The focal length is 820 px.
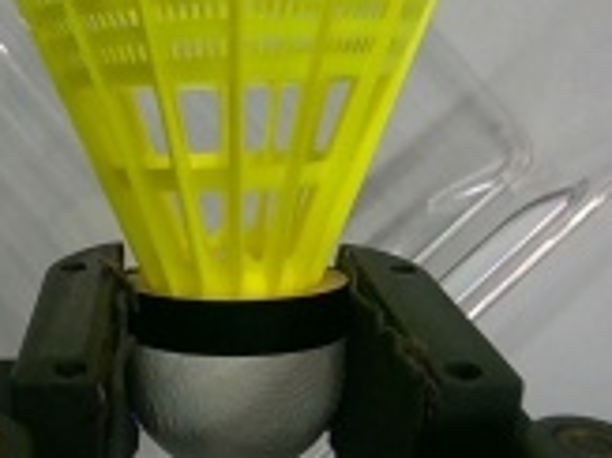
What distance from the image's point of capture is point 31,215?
21.9 cm

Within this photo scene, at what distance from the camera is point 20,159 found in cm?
22.1

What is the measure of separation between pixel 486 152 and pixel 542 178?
0.019 meters

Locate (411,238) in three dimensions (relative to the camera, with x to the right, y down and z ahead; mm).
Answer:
(29, 3, 247)

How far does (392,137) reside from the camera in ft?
0.819

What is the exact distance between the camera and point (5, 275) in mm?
215

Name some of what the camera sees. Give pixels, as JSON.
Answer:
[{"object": "yellow shuttlecock", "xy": [230, 46]}]

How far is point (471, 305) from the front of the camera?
250 mm

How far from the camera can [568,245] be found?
0.261m

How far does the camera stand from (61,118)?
225mm

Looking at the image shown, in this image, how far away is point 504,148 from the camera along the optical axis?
259mm

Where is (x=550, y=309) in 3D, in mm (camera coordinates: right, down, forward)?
(70, 24, 256)
